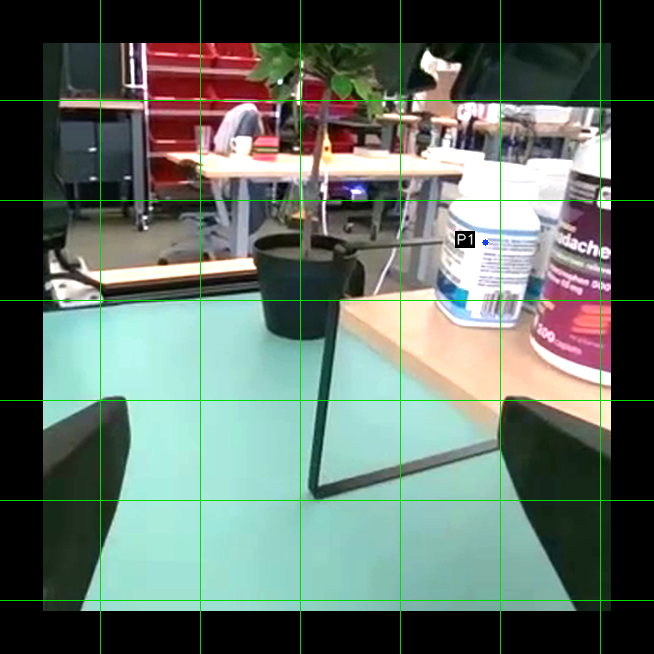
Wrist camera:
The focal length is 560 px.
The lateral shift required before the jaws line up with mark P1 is 10.3cm to the right.
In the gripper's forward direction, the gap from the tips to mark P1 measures 18.0cm.
